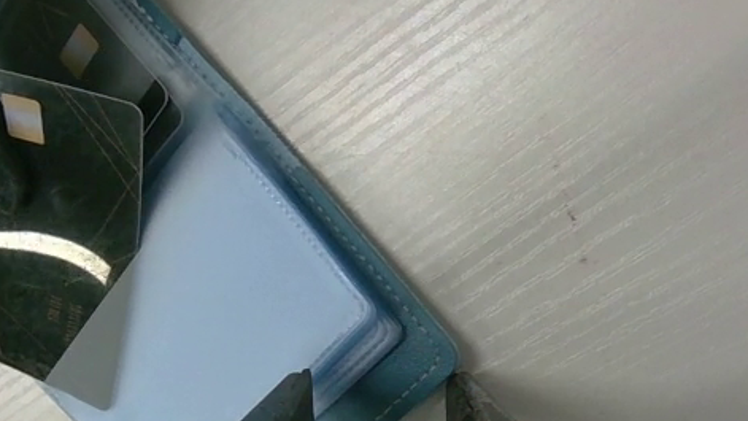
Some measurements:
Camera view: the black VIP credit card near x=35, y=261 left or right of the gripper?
The answer is left.
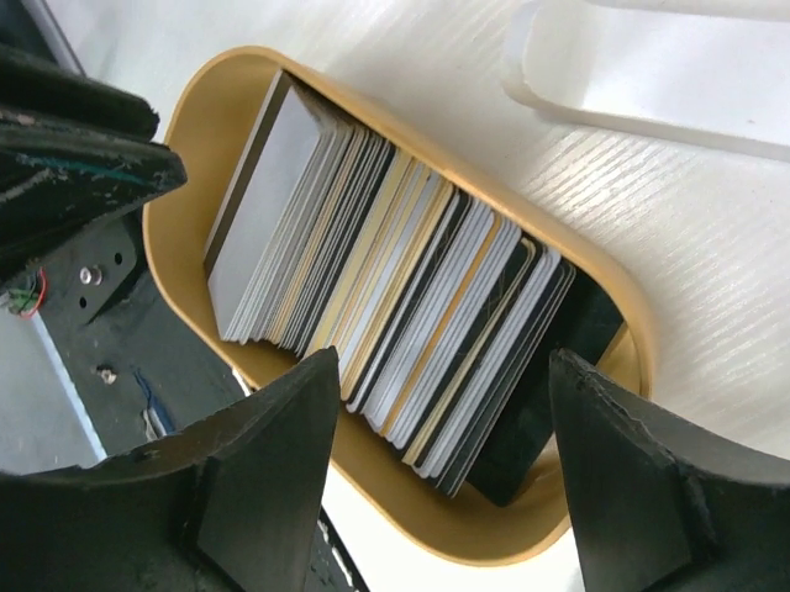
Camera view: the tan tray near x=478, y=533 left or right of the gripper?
The answer is right.
